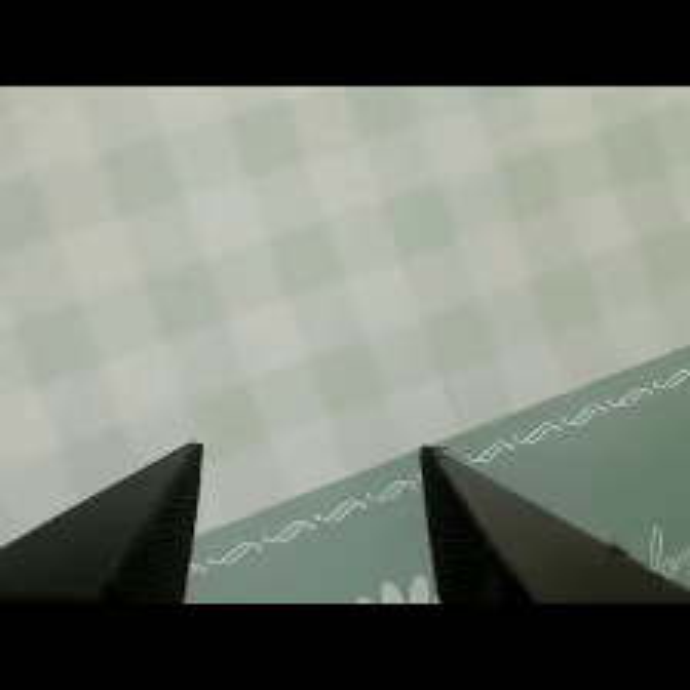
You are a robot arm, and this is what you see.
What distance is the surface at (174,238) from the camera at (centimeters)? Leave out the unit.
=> 44.5
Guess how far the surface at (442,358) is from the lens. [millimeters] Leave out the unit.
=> 471
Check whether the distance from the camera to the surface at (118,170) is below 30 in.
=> Yes.
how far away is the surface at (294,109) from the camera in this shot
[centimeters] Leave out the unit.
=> 45.9
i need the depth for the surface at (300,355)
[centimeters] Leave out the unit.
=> 45.6
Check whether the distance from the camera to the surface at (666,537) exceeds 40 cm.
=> Yes.
